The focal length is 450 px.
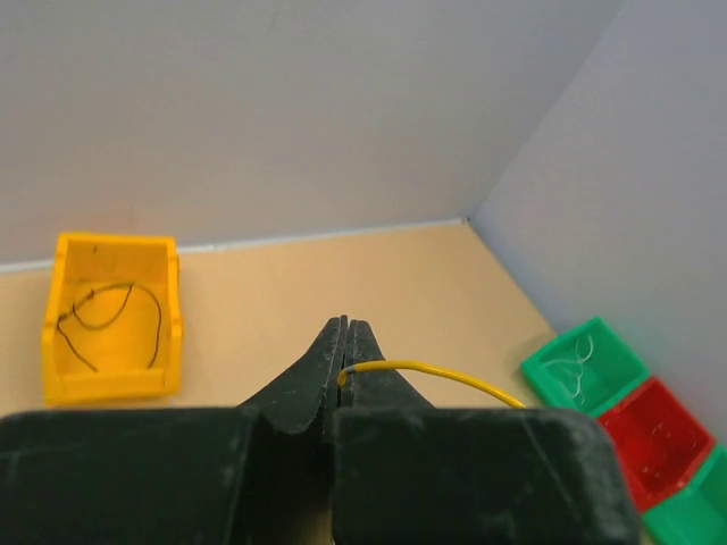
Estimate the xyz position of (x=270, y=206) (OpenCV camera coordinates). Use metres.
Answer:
(-0.139, -0.106, 0.647)

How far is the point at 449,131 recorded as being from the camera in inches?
27.70

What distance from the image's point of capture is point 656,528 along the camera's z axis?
56.6cm

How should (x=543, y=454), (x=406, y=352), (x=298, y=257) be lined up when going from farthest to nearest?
(x=298, y=257) > (x=406, y=352) > (x=543, y=454)

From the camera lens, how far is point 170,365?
0.46 m

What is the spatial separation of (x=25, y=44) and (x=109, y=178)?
0.15 metres

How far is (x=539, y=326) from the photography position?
2.619 ft

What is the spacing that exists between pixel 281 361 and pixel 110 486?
55.2cm

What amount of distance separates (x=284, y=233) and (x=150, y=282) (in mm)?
218

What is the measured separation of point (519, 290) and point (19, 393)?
0.77m

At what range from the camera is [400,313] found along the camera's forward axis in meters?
0.70

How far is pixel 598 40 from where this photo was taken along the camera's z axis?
700mm

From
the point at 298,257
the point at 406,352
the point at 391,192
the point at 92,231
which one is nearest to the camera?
the point at 92,231

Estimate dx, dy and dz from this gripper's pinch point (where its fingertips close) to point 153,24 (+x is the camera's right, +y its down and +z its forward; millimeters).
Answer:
(-185, -245, 245)

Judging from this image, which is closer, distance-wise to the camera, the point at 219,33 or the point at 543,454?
the point at 543,454

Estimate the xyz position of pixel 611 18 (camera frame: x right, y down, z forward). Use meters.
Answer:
(0.378, -0.401, 0.678)

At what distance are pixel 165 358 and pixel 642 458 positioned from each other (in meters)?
0.69

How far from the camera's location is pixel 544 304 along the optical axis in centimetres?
85.5

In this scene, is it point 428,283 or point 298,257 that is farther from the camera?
point 428,283

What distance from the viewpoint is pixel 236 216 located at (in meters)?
0.63

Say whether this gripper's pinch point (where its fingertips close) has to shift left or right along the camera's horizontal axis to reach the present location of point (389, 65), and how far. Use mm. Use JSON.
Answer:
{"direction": "right", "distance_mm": 33}

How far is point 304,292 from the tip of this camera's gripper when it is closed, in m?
0.51

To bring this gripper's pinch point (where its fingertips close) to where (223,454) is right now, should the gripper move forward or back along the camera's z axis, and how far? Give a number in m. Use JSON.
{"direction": "back", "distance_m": 0.116}

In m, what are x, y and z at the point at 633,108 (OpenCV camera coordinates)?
(0.413, -0.264, 0.681)

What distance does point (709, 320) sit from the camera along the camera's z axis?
64.3 centimetres

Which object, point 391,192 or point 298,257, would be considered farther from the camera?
point 391,192

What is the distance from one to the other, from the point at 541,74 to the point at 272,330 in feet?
1.89
